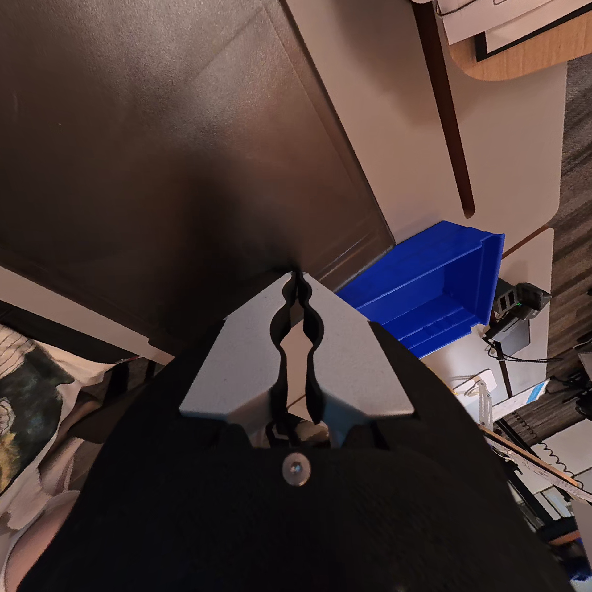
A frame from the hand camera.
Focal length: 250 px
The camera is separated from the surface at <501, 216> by 18 in.
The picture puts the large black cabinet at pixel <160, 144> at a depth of 4 in.
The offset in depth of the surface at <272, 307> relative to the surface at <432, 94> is -8 in.
